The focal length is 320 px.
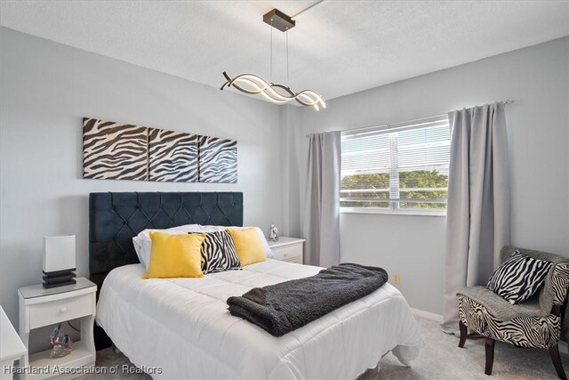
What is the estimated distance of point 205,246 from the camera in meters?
2.80

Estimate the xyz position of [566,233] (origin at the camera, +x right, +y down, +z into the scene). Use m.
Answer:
(2.33, 0.36, 2.67)

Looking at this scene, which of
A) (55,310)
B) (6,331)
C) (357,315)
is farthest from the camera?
(55,310)

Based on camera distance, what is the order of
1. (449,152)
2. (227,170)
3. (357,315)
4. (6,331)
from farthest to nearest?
1. (227,170)
2. (449,152)
3. (357,315)
4. (6,331)

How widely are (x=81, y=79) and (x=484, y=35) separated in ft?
11.2

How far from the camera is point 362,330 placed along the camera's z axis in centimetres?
196

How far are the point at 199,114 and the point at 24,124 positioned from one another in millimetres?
1596

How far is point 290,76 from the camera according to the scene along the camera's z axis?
350 cm

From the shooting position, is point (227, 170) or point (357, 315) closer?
point (357, 315)

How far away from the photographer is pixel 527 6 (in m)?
2.22

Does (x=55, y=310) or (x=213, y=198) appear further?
(x=213, y=198)

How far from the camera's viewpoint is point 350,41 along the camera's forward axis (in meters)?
2.69

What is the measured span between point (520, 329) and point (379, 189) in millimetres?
1978

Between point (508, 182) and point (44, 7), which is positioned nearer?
point (44, 7)

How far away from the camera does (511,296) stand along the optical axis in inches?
98.7

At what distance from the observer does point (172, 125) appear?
342cm

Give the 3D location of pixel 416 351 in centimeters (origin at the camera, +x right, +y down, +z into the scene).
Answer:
(99, 121, 243)

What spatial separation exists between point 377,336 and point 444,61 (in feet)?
8.56

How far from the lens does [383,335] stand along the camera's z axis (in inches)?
84.7

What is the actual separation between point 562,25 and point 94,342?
4.54 m

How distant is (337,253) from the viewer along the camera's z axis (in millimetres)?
4160

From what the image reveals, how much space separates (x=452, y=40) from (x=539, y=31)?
2.13ft

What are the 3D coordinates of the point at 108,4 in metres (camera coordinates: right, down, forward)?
(-1.17, -1.24, 2.15)
